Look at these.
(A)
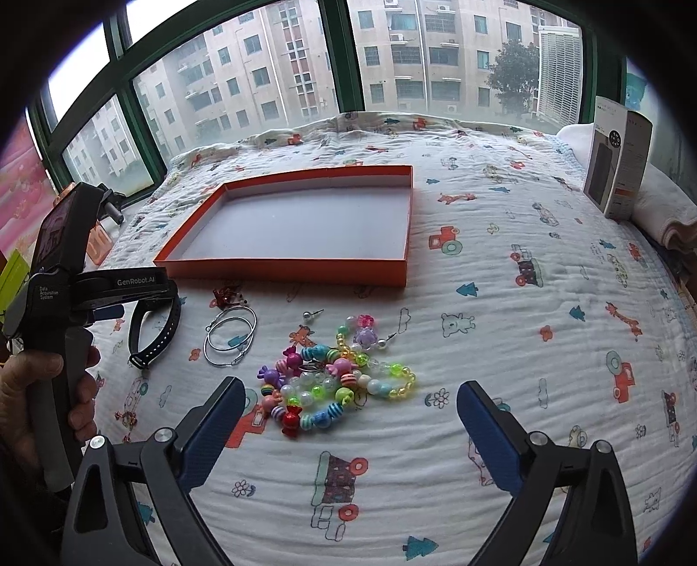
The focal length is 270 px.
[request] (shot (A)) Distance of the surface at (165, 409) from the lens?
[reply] 172 mm
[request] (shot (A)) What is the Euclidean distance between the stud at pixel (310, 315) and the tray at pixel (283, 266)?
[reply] 51 mm
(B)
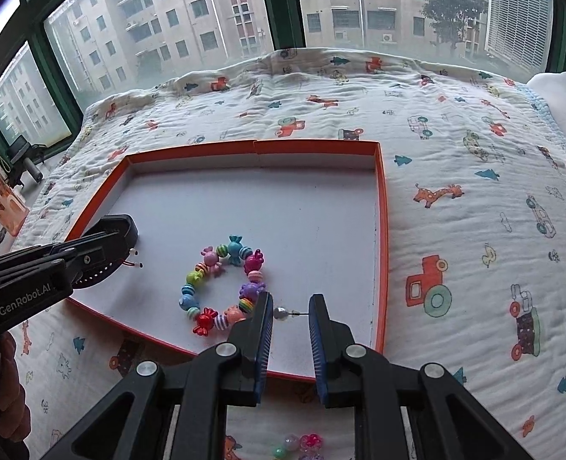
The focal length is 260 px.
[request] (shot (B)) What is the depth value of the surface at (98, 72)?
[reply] 428 mm
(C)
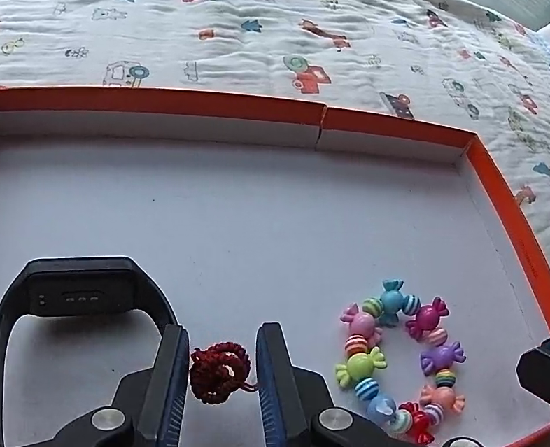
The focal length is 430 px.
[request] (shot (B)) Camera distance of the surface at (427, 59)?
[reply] 359 mm
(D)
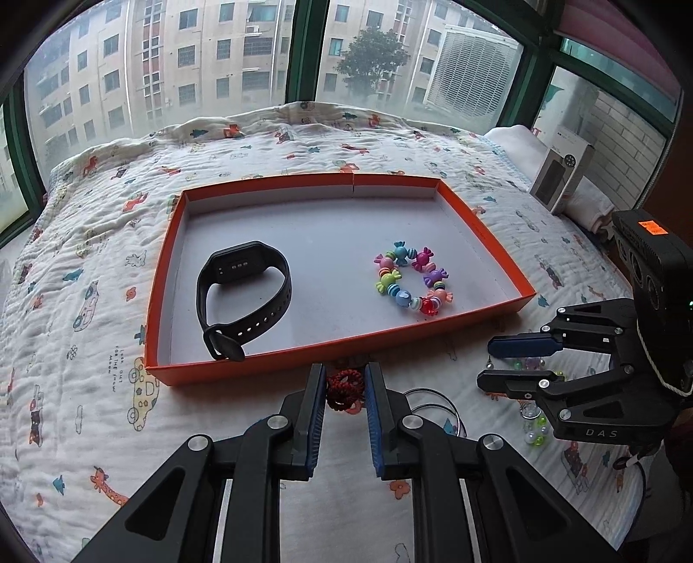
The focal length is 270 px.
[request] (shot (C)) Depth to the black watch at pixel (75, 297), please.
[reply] 143 mm
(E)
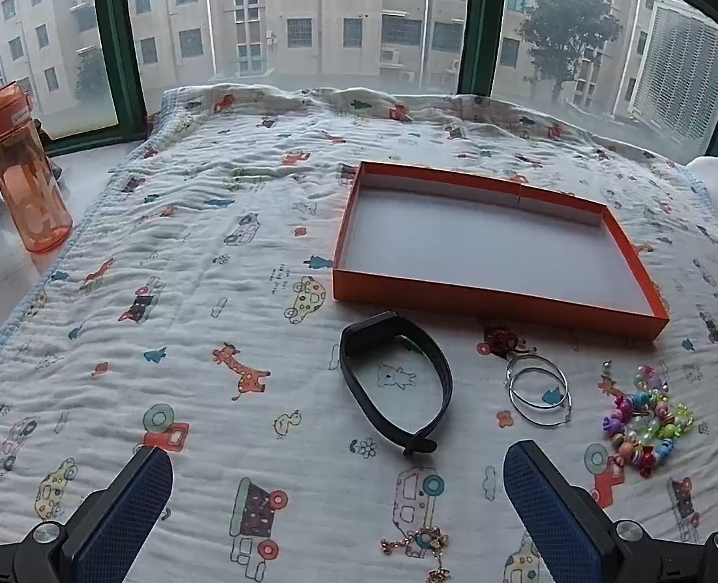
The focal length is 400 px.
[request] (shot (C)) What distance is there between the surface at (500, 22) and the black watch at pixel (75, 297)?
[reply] 622 mm
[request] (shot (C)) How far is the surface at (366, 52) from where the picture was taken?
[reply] 352 mm
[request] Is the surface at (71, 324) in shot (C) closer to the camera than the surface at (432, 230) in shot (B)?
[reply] Yes
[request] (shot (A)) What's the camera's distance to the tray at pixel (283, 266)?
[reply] 225 mm
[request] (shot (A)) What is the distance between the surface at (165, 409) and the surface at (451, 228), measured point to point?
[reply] 323 mm
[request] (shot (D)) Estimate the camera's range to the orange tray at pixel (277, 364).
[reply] 148 mm
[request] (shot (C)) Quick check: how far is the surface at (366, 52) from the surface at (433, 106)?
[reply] 76 mm
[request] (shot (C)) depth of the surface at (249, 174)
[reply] 225 mm
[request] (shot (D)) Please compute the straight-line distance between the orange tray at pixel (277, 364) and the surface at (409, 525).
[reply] 125 mm
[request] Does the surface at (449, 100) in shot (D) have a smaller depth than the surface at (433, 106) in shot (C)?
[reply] No
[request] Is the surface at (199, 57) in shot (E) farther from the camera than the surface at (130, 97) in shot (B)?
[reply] Yes
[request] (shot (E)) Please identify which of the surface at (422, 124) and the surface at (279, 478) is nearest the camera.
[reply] The surface at (279, 478)
